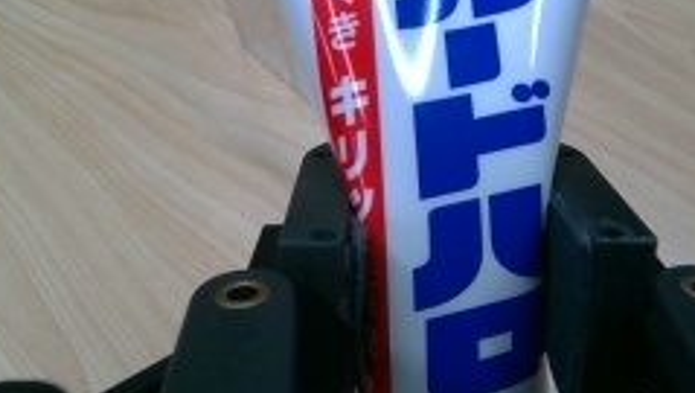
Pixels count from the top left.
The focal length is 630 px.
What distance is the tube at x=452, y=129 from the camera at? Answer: ~7.8 centimeters.
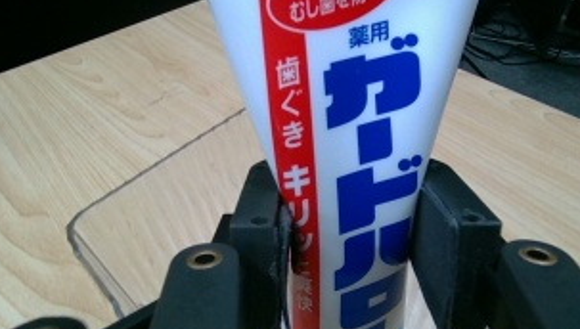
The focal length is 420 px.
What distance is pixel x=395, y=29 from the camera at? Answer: ~6.8 centimeters.
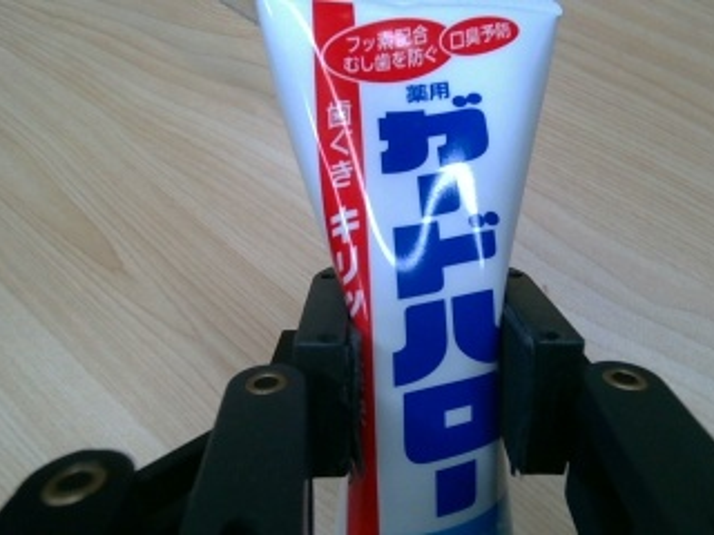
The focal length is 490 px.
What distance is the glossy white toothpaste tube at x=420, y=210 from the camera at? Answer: ~7.8 centimeters.
